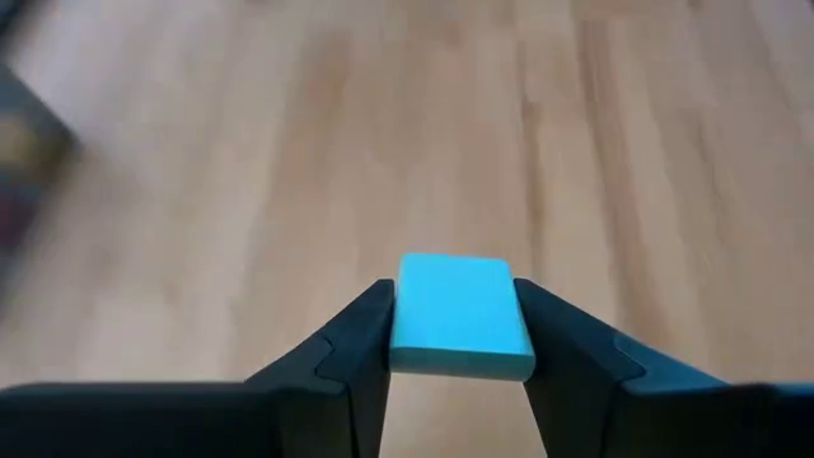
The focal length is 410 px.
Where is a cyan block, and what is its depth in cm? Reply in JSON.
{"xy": [459, 312], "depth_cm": 9.1}
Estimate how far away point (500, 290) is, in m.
0.098
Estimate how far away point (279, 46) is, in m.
0.370
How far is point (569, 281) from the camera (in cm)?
25.3
